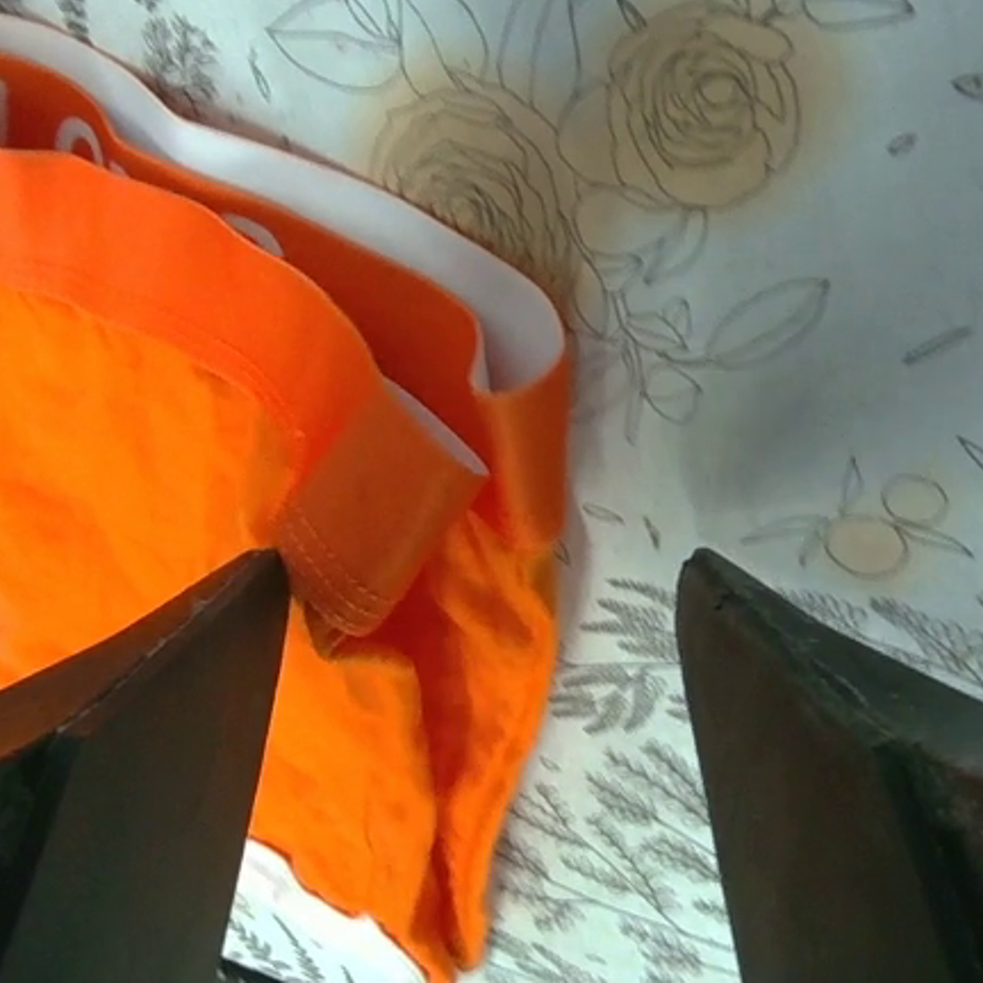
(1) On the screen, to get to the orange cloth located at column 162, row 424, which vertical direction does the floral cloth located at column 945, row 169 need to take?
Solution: down
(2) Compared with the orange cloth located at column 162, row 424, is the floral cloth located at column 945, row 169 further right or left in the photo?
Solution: right
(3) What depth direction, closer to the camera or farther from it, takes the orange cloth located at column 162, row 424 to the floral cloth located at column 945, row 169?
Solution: closer
